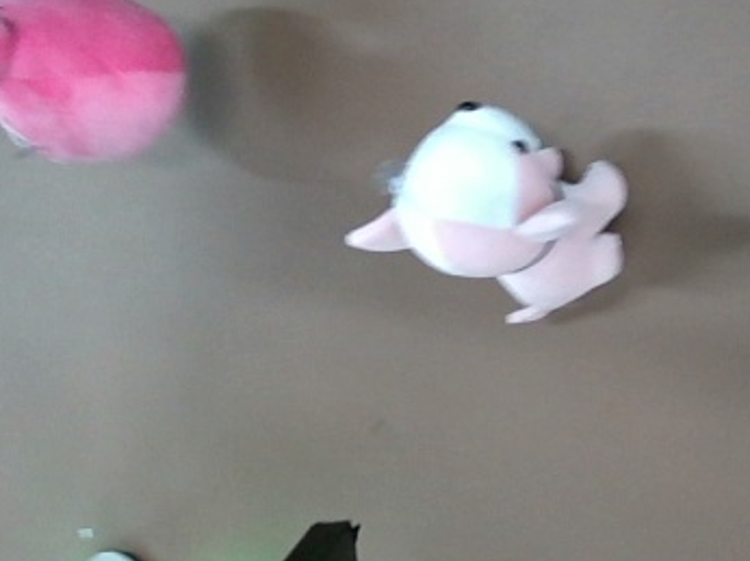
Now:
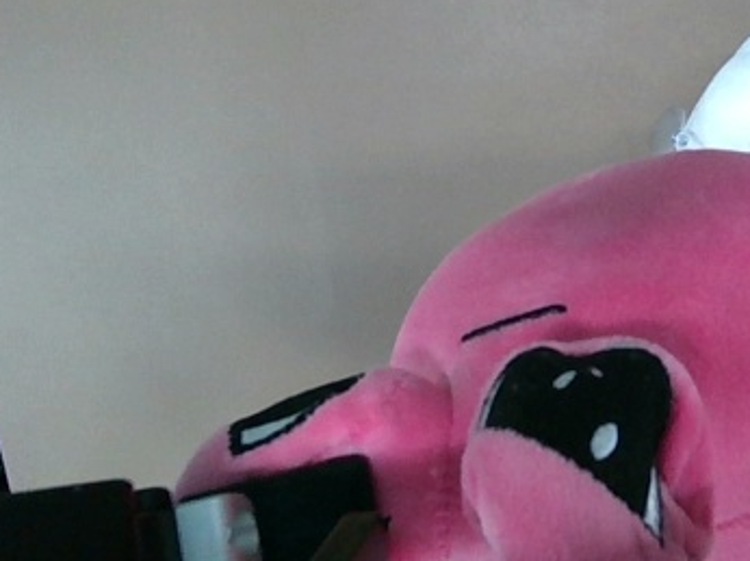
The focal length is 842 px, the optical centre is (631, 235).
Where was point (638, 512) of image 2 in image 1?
moved
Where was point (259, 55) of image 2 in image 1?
hidden
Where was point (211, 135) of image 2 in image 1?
hidden
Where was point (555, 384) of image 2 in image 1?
moved
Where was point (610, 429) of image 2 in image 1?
moved
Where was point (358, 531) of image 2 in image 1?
on the gripper
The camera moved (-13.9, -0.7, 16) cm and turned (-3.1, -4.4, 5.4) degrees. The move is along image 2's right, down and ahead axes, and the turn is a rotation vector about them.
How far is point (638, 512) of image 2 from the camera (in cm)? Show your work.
In image 1: it moved, so can't triangulate
Depth by eye ≈ 14.0 cm
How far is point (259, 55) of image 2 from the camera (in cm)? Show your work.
In image 1: hidden, so can't triangulate
Depth by eye ≈ 76.4 cm
